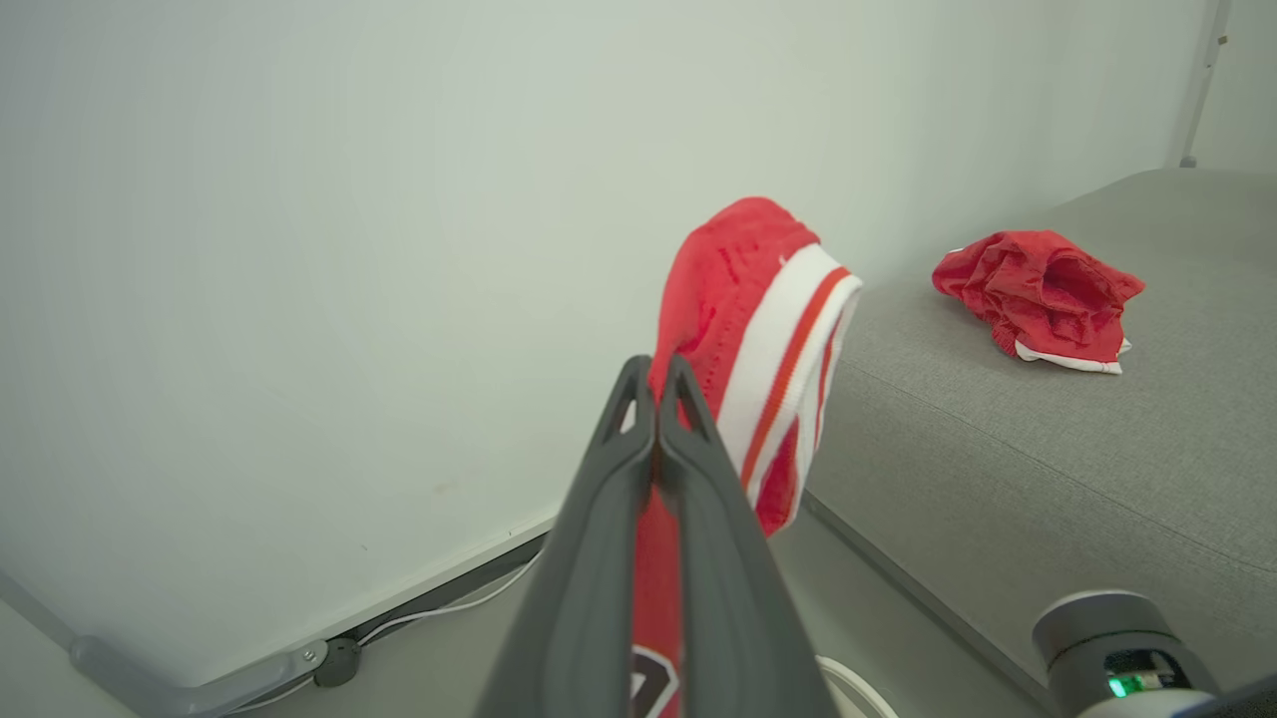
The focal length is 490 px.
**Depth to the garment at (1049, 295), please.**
Close to 42.7 centimeters.

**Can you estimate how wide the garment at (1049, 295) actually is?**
Just about 11.6 centimeters.

